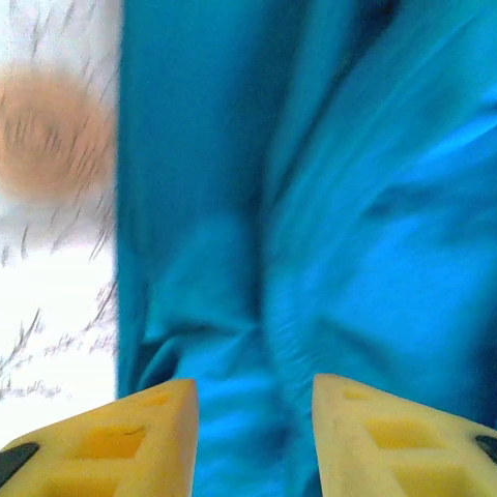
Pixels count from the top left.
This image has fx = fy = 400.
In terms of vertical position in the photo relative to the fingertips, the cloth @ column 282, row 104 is further up.
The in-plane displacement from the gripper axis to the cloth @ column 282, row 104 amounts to 10 mm to the right and 56 mm up.
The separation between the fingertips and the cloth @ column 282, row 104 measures 95 mm.
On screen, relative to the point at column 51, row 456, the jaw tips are higher.
